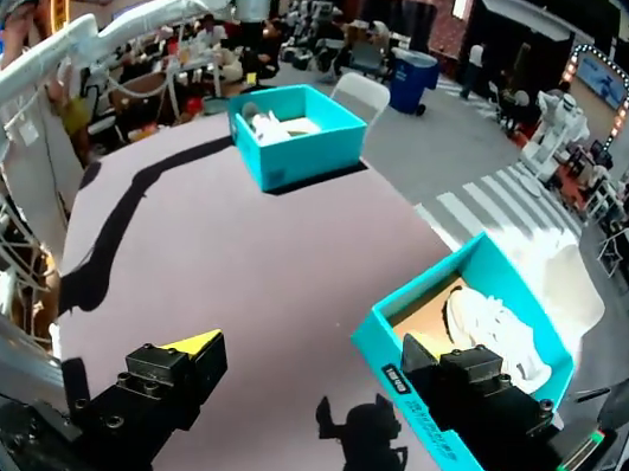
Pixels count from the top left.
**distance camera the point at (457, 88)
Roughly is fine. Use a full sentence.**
The distance between the lens and the point at (457, 88) is 190in.

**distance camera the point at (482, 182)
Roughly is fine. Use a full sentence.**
The distance between the lens and the point at (482, 182) is 84in.

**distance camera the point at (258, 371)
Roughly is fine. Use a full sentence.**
The distance between the lens and the point at (258, 371) is 14in.

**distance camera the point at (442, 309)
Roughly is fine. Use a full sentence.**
The distance between the lens and the point at (442, 309) is 18in.

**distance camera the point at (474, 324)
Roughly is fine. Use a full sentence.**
The distance between the lens and the point at (474, 324) is 14in.

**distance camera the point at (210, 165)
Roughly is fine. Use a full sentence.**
The distance between the lens and the point at (210, 165) is 27in.

